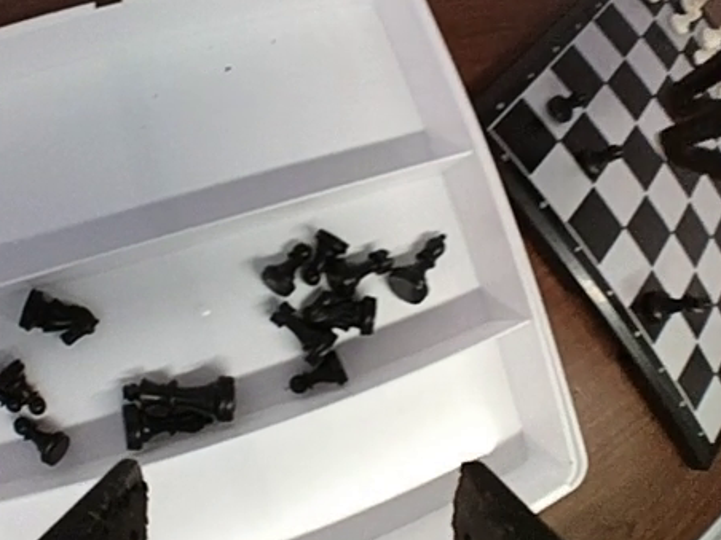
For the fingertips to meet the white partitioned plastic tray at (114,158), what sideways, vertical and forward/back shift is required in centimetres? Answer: The fingertips need to go 8.4 cm to the left, 1.6 cm up and 15.6 cm forward.
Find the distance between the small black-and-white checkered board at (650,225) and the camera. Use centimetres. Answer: Approximately 26.8 cm.
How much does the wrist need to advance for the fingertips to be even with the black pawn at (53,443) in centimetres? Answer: That'd be 7.4 cm.
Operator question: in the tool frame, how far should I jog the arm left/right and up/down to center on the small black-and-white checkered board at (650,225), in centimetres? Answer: To line the gripper up with the small black-and-white checkered board at (650,225) in its own frame, it should move 20.4 cm to the right and 2.8 cm down.
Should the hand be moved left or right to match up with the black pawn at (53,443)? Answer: left
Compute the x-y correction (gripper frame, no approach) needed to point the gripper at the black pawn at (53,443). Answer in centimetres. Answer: The alignment correction needed for the black pawn at (53,443) in the gripper frame is 10.2 cm to the left and 7.8 cm down.
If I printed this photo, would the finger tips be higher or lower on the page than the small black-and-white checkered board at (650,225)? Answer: In the photo, the finger tips appear lower than the small black-and-white checkered board at (650,225).
